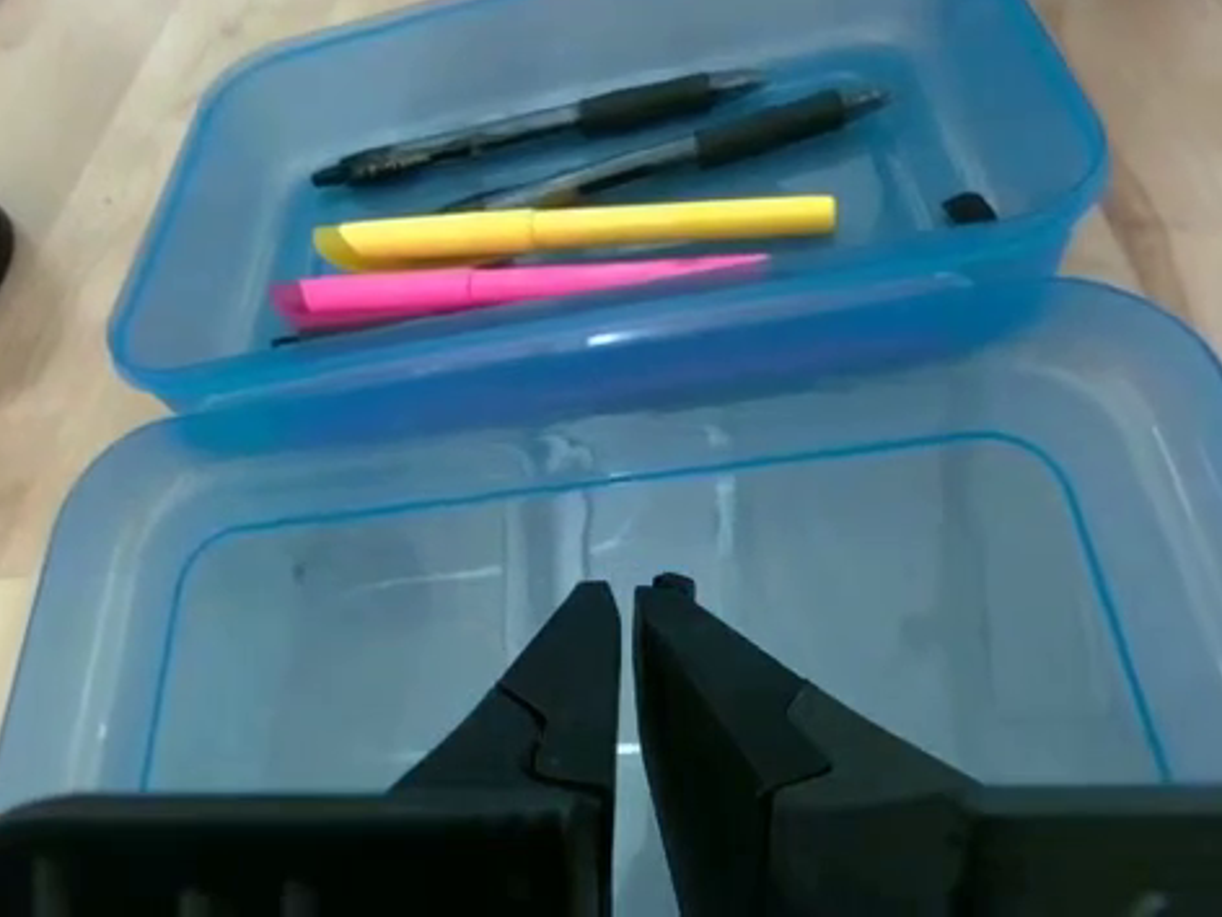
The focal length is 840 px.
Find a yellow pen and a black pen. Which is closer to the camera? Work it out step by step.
Yellow pen: pixel (472, 234), depth ≈ 23.4 cm
Black pen: pixel (627, 110), depth ≈ 26.0 cm
Compare the depths: 23.4 < 26.0
Closer to the camera: yellow pen
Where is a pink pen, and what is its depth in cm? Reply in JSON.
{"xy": [368, 296], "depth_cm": 23.5}
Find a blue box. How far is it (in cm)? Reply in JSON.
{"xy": [985, 128], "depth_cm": 21.3}
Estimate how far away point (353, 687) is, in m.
0.180
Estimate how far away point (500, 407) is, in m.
0.200
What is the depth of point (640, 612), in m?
0.096
